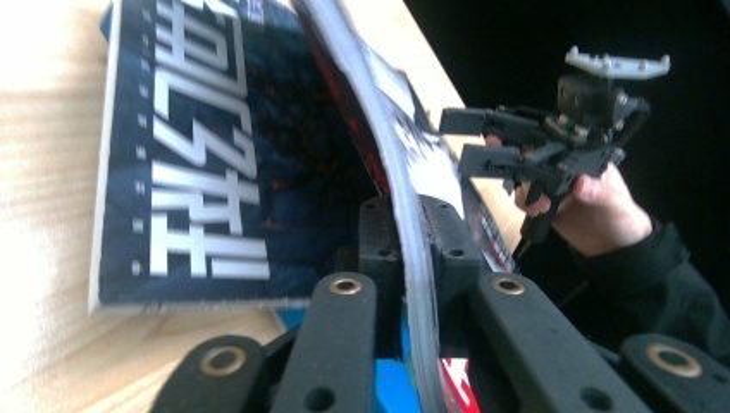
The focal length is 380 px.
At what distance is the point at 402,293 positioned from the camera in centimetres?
8.1

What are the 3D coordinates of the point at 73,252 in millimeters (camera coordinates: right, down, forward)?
(-114, 18, 144)

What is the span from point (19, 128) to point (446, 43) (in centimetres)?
124.5

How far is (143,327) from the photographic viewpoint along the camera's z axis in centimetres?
15.0

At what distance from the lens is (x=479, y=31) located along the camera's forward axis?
1153 mm

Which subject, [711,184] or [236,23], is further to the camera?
[711,184]

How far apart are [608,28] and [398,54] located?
842 mm

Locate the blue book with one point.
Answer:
(190, 155)

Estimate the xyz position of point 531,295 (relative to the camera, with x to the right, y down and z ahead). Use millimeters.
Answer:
(30, 16, 67)

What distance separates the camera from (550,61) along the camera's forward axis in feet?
3.52

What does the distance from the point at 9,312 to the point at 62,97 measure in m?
0.09

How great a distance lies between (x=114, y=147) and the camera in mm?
133

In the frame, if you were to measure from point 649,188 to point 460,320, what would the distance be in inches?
48.26

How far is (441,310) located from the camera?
0.08 meters

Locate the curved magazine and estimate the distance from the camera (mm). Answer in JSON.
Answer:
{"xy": [371, 95], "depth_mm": 90}

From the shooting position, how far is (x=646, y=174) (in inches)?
40.51

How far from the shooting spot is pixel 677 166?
0.99 metres

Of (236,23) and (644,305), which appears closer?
(236,23)

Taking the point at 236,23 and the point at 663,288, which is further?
the point at 663,288
